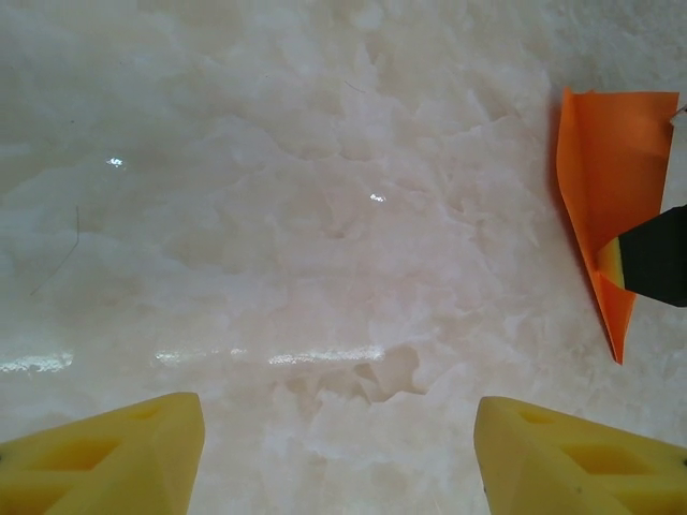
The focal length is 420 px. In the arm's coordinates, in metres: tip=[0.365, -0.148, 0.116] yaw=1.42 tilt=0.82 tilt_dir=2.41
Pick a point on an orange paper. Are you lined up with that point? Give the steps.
Orange paper: pixel (614, 134)
Going straight down, the gripper lands at: (218, 381)
Offset right in the image ≈ 0.246 m
Offset up in the image ≈ 0.158 m
Image right, in the arm's axes = (cos(yaw), sin(yaw)) = (cos(1.42), sin(1.42)) = (0.150, 0.989)
Image up, in the arm's axes = (-sin(yaw), cos(yaw)) = (-0.989, 0.150)
Move = offset right × image right + offset up × image up = 0.246 × (0.150, 0.989) + 0.158 × (-0.989, 0.150) = (-0.119, 0.267) m
Target = tip + move = (0.365, -0.148) + (-0.119, 0.267) = (0.246, 0.119) m
Distance to move = √((-0.119)² + 0.267²) = 0.292 m
Lined up (within 0.02 m)? 0.292 ≥ 0.02, so no
